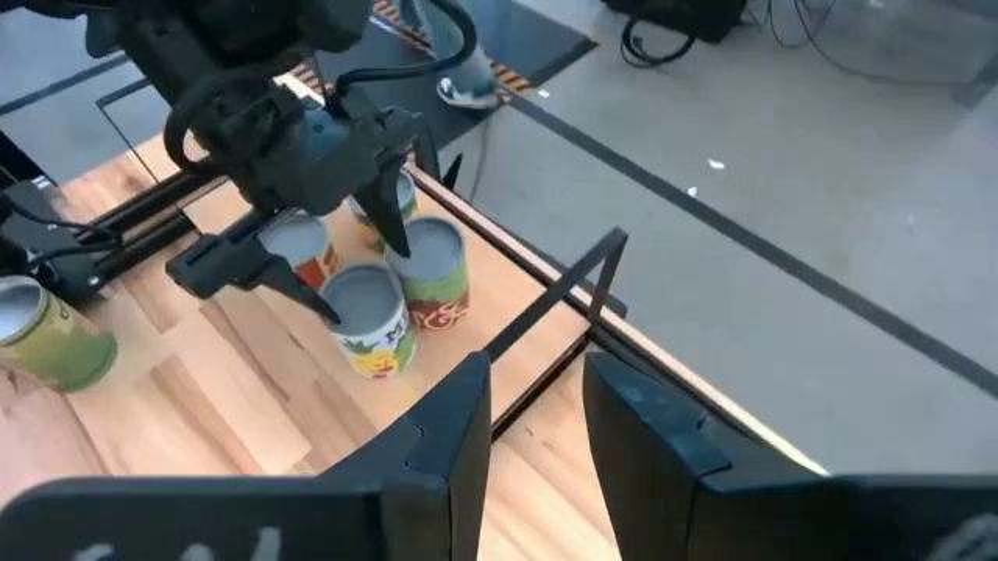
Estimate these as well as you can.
From the image, the width of the can at 362,290 is estimated at six centimetres.
The z-distance from the camera to the can at 362,290 is thirty-nine centimetres.
Judging from the image, the can at 362,290 is about ten centimetres long.
